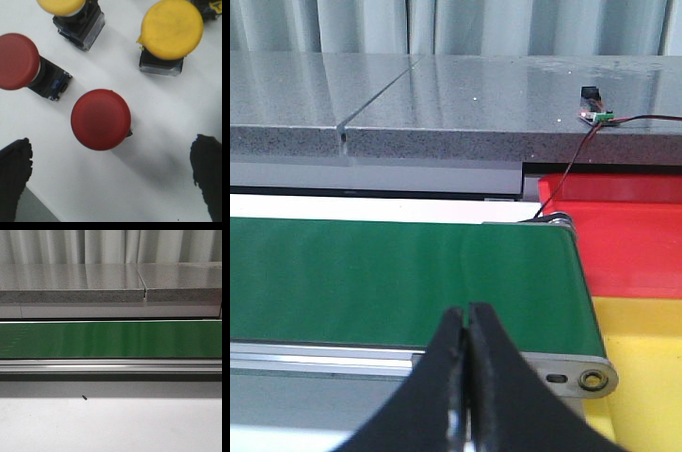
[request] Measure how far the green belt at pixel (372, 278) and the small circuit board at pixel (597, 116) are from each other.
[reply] 35.4 cm.
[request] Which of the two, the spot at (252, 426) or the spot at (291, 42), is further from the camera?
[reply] The spot at (291, 42).
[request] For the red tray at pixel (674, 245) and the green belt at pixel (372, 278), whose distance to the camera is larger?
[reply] The red tray.
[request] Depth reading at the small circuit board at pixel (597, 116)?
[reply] 54.4 cm.
